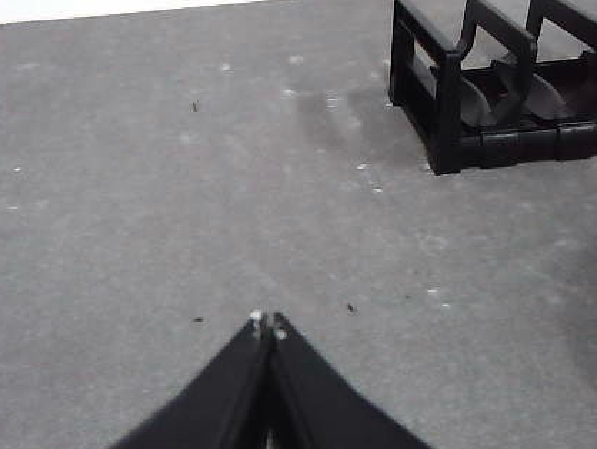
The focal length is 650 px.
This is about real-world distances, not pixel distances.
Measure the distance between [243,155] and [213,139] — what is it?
0.106ft

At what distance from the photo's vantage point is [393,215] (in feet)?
1.212

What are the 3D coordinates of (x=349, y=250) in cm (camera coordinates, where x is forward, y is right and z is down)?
(34.4, 2.7, 1.4)

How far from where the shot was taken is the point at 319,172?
0.411m

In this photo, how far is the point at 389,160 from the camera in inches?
16.51

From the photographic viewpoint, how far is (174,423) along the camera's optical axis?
87 mm

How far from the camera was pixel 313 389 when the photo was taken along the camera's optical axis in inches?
3.84

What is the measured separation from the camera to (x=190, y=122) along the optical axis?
476 mm

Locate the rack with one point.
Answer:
[487,97]

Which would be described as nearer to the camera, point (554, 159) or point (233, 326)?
point (233, 326)

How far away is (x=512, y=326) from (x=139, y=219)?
20.8 cm

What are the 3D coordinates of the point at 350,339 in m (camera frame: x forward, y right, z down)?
(0.293, 0.023, 0.051)

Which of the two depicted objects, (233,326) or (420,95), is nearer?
(233,326)

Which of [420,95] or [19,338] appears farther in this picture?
[420,95]

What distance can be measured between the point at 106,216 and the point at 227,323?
12.1 centimetres

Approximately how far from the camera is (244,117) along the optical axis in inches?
18.78

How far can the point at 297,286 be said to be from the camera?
0.323m

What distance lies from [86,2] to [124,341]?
0.515 metres
